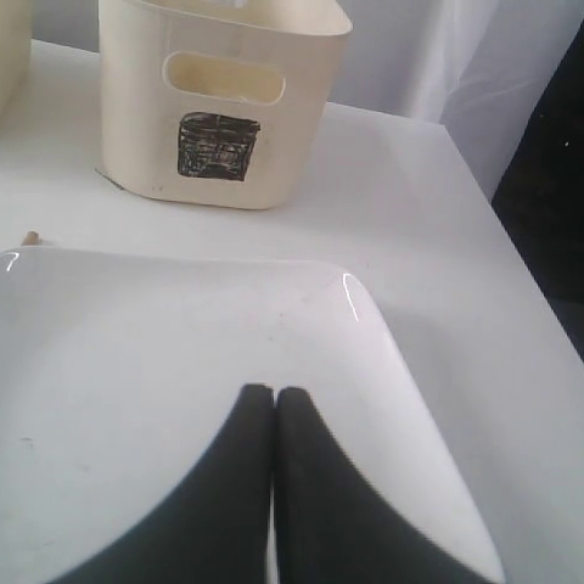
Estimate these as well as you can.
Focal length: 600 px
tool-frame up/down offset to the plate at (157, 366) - Down by 0.100 metres
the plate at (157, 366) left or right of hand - Left
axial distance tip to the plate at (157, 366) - 0.199 metres
